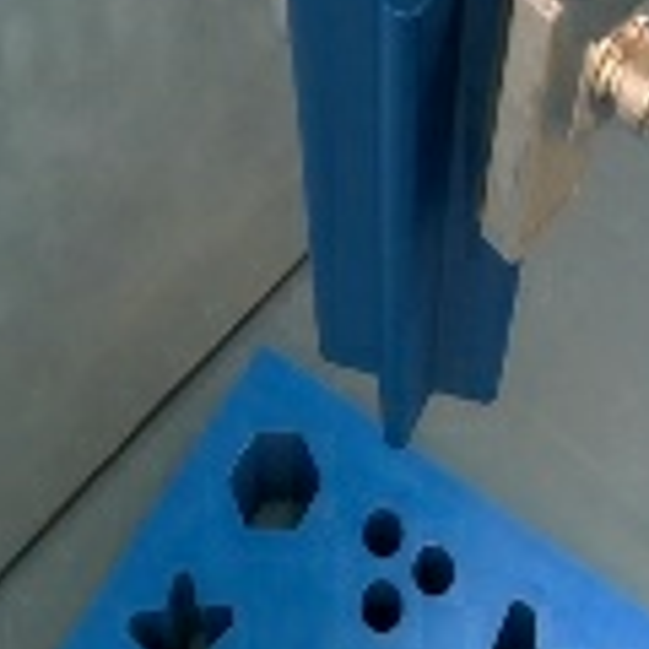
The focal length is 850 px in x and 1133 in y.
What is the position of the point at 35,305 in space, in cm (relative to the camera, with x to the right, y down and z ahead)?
(-14.9, -0.8, 44.4)

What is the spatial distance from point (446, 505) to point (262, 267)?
0.174 m

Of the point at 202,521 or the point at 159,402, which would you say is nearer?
the point at 202,521

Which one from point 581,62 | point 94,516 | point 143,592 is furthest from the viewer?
point 94,516

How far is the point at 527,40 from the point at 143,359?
0.395 metres

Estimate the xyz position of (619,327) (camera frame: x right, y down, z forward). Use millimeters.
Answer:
(177, 1, 502)

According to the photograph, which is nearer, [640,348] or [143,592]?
[143,592]

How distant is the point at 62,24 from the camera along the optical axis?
1.471ft

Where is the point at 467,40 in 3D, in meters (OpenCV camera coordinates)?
(0.022, -0.032, 0.126)

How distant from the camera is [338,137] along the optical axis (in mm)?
138

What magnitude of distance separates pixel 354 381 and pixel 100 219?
0.157 metres

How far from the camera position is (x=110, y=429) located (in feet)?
1.533

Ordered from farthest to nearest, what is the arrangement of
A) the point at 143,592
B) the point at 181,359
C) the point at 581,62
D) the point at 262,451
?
the point at 181,359
the point at 262,451
the point at 143,592
the point at 581,62

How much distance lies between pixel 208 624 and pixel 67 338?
14.4 cm

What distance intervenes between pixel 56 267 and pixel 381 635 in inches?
8.67

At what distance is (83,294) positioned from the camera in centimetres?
45.7

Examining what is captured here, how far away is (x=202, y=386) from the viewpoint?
49.3 cm

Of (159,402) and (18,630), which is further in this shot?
(159,402)

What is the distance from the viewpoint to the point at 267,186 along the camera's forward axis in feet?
1.680

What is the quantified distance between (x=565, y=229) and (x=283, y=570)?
26.6 cm

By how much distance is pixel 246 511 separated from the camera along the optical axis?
17.18 inches

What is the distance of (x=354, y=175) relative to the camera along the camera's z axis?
14.1 centimetres

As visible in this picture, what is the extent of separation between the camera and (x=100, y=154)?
0.459m
